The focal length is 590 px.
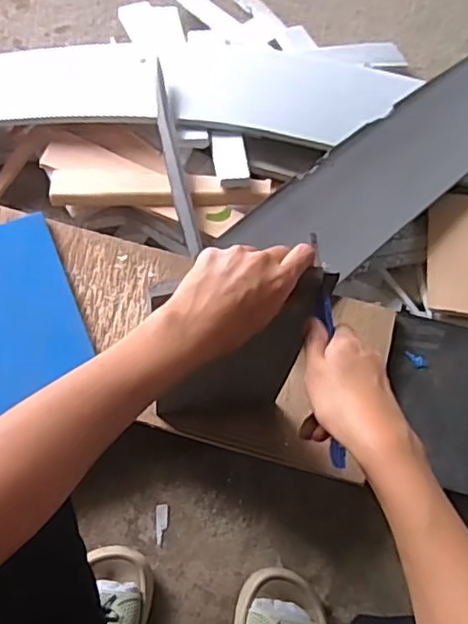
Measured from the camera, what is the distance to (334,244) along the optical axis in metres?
0.79

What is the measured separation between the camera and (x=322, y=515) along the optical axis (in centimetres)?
71.6

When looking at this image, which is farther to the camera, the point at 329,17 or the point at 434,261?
the point at 329,17

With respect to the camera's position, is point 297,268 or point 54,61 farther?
point 54,61

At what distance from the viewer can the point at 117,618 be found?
583 mm

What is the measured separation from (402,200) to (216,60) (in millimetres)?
324

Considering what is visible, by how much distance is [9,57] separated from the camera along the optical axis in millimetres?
883

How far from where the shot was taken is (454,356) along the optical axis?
777mm

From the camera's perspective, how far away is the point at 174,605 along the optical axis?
25.61 inches

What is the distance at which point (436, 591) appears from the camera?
310mm

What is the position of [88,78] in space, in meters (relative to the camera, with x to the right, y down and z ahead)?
(-0.204, -0.307, 0.853)

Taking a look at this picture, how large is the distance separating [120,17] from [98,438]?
2.769ft

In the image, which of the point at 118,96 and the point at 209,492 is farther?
the point at 118,96

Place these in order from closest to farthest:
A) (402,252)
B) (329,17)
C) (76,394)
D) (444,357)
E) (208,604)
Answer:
(76,394), (208,604), (444,357), (402,252), (329,17)

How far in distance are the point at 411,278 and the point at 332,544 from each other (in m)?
0.38

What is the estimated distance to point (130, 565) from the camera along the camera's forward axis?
2.066ft

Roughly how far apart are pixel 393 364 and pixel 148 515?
354 millimetres

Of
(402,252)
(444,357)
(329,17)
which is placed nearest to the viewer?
(444,357)

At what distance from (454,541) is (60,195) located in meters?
0.65

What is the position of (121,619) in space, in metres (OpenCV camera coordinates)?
(-0.120, 0.331, 0.584)

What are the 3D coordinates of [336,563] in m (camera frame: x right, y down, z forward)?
(0.124, 0.310, 0.704)

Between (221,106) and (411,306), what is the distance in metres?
0.36

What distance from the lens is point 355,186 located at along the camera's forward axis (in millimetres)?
821
